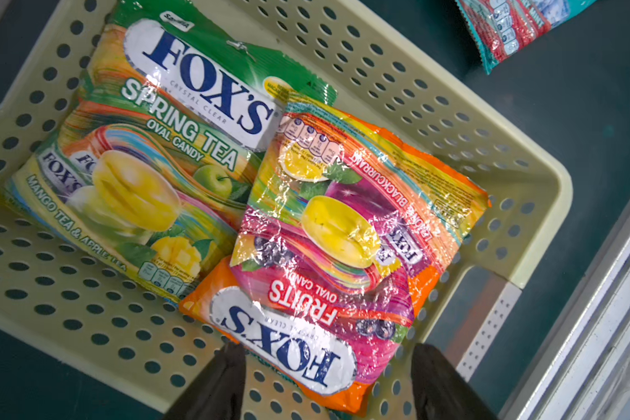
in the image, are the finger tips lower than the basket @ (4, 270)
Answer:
yes
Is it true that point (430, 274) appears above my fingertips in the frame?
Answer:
yes
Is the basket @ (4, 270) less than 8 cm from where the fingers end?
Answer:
no
